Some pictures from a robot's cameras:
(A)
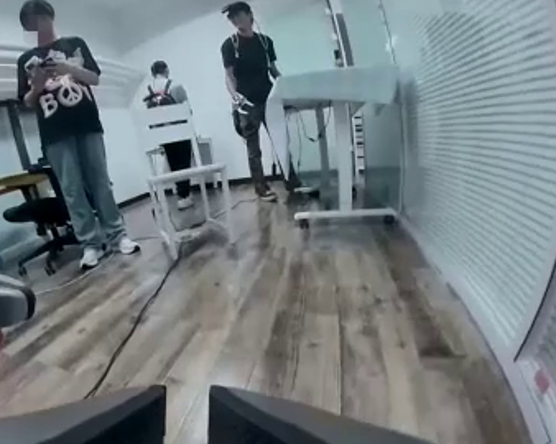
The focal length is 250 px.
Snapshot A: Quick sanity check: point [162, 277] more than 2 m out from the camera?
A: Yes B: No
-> B
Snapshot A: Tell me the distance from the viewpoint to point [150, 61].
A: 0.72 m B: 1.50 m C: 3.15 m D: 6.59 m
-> C
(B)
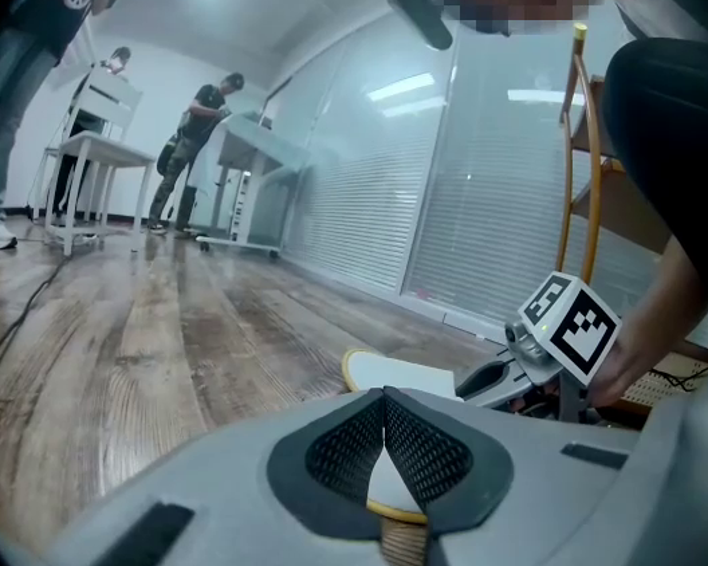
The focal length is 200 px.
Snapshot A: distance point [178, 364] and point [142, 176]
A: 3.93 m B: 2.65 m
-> A
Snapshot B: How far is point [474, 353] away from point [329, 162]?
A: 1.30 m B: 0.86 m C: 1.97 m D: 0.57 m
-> A
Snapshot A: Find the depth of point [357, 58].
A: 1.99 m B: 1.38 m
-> A
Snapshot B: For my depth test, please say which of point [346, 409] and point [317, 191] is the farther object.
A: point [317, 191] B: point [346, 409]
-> A
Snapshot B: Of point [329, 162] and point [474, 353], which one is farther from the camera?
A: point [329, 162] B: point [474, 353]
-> A
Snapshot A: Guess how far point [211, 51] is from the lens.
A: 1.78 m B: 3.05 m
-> B
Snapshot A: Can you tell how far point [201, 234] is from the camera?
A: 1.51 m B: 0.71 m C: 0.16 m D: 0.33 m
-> A
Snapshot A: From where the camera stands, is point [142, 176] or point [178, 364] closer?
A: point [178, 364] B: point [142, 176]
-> A
